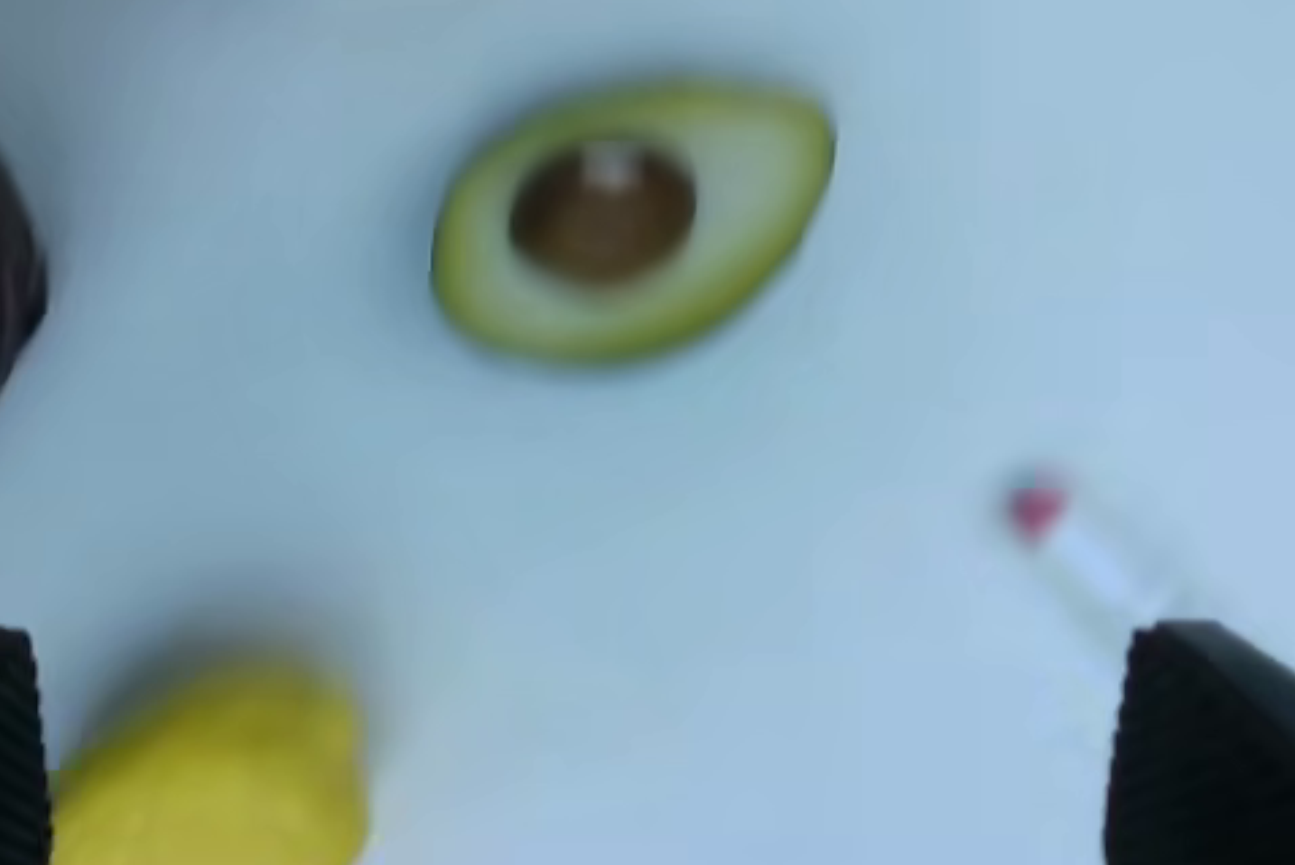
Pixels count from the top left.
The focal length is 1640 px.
What's the halved avocado at (629,220)'s width, in millimeters? Leave out the unit.

80

Find the depth of the lemon at (204,801). Use millimeters. Leave out the unit.

334

